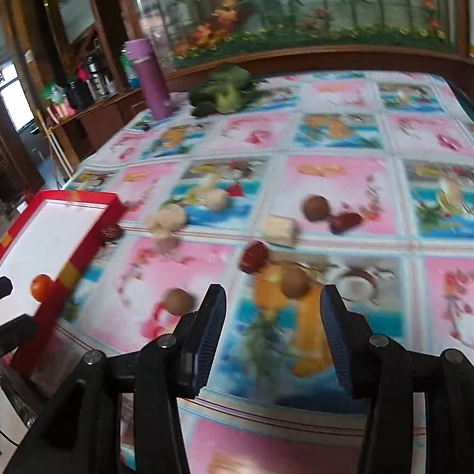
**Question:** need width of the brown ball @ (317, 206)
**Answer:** 1.0in.

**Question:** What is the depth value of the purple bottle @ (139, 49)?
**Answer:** 17.2in.

